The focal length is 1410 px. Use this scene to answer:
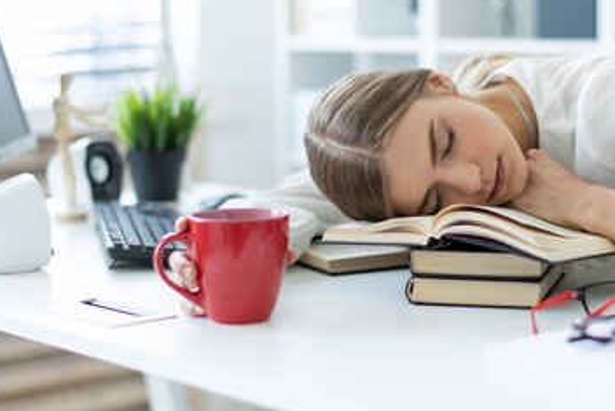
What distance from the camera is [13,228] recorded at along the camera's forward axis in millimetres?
1562

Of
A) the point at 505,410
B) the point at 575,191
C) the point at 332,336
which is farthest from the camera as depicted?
the point at 575,191

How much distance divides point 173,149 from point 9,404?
1.08m

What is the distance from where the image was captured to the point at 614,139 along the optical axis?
1.51 metres

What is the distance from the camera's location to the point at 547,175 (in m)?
1.47

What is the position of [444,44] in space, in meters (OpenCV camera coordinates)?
(0.29, -0.34, 2.94)

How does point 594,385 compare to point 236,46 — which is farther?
point 236,46

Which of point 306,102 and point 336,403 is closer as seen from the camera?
point 336,403

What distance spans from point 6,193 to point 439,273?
20.4 inches

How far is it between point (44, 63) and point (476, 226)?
200cm

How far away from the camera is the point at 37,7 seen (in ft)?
10.2

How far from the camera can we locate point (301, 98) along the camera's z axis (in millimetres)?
3199

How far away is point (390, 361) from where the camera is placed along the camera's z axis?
1100 mm

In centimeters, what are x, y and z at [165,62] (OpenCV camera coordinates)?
(-24, -24, 242)

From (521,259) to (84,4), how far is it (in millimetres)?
2088

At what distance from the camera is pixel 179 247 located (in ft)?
5.20

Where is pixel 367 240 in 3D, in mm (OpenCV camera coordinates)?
(59, 34, 1375)

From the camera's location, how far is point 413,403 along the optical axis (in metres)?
0.97

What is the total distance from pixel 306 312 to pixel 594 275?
1.06 ft

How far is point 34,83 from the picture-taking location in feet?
10.2

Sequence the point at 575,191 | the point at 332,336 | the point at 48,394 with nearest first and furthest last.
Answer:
the point at 332,336 < the point at 575,191 < the point at 48,394

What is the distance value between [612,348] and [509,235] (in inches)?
10.5

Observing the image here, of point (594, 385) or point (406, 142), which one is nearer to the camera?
point (594, 385)
